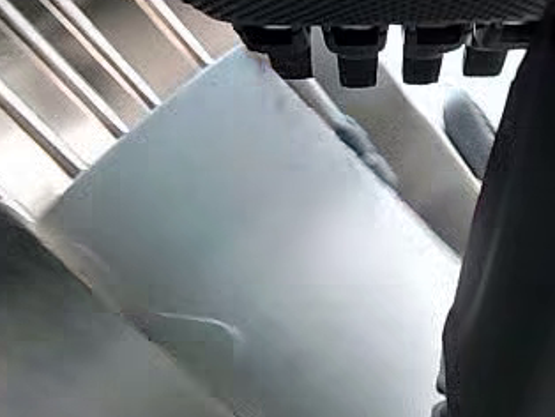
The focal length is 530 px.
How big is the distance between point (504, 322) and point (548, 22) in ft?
0.110

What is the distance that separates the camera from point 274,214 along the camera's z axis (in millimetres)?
124

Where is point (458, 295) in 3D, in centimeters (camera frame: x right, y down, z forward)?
(2.7, 1.3, 7.5)

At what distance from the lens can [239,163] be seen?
0.397 feet

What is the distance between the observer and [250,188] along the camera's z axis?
0.122 m

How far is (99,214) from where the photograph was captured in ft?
0.396

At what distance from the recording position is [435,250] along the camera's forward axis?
0.469ft

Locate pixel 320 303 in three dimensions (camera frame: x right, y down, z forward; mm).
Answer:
(10, 22, 126)

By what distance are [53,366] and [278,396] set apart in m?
0.050

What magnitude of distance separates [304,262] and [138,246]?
3.6 centimetres

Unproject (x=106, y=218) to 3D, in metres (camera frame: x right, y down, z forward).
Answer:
(-0.035, 0.002, 0.121)

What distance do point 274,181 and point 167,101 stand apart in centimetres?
2.9

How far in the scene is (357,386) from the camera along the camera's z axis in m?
0.129

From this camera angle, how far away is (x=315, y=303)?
0.126 metres

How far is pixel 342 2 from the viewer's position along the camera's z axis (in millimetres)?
74

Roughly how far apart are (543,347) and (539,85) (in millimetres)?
27

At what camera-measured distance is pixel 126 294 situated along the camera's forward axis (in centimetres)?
12.2
